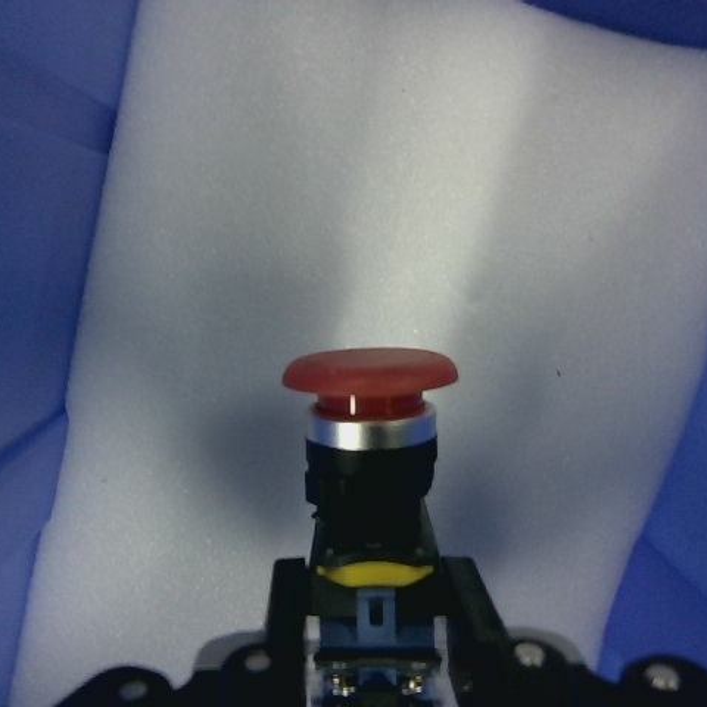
- the red button distance from viewpoint: 6 inches.
